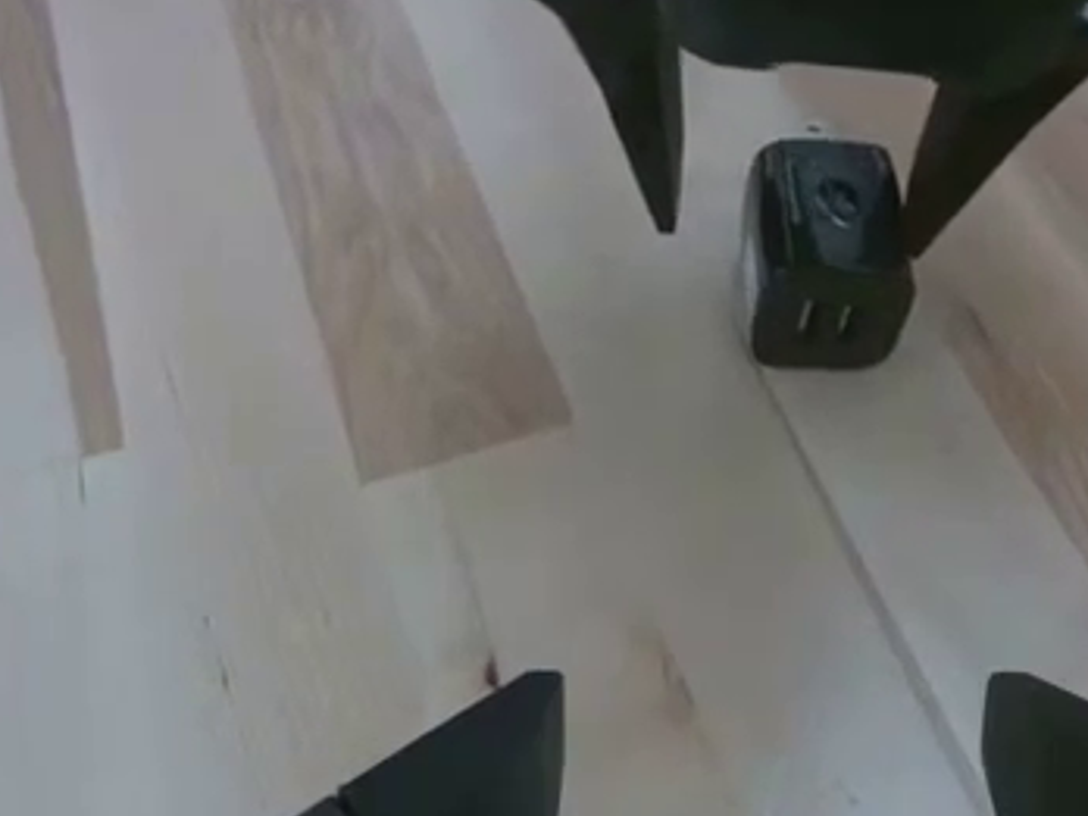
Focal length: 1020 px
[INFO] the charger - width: 30 mm.
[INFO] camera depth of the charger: 204 mm.
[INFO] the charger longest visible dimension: 49 mm.
